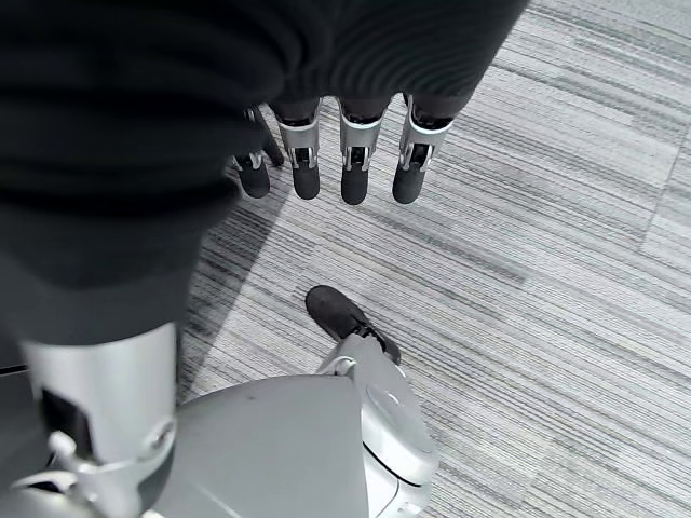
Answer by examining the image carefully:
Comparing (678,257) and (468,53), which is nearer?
(468,53)

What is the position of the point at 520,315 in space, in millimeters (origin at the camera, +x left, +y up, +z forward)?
(-300, -62, 535)

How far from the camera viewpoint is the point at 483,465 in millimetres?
522

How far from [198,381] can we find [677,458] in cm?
74.7

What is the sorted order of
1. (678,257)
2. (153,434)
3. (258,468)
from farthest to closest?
1. (678,257)
2. (258,468)
3. (153,434)

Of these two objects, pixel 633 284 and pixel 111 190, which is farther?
pixel 633 284

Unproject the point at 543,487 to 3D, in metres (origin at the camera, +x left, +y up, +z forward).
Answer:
(-0.320, -0.316, 0.509)

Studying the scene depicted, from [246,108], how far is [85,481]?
90 mm

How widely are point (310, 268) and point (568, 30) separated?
58.0cm

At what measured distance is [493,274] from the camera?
544 mm

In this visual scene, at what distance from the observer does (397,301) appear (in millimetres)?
556

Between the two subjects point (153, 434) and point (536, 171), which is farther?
point (536, 171)

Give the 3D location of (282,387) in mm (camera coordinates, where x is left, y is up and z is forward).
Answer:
(23, -54, 163)

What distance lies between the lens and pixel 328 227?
1.901ft

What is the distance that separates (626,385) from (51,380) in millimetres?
683

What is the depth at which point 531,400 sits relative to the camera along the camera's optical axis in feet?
1.715

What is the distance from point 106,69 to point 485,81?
66.8cm

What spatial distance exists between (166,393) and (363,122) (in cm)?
12.9

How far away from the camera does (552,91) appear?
554mm

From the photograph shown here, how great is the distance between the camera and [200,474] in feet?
0.350

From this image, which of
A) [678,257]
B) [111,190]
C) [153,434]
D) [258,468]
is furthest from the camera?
[678,257]

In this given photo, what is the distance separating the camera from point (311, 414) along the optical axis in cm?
16.1

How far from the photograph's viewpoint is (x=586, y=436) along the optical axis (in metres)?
0.508
